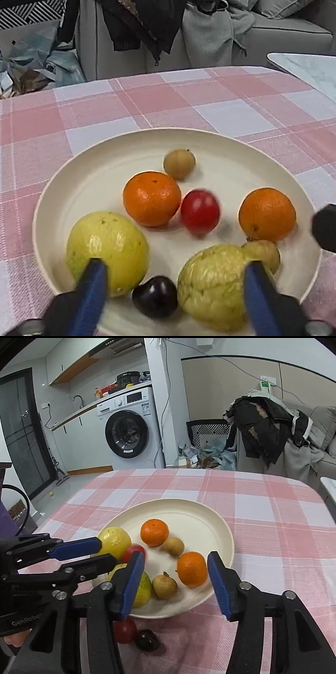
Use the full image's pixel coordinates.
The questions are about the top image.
1. how far apart the dark plum seen at [154, 297] and the red fruit seen at [200, 211]
Roughly is fine.
approx. 6 centimeters
2. Not the length, the width: how wide is the red fruit seen at [200, 211]? Roughly is fine.
approx. 3 centimeters
3. Which lies at the greater depth: the dark plum seen at [154, 297] or the red fruit seen at [200, 211]?
the red fruit
4. From the camera's point of view, which is nearer: the white side table seen at [329, 87] or the yellow fruit seen at [111, 248]?
the yellow fruit
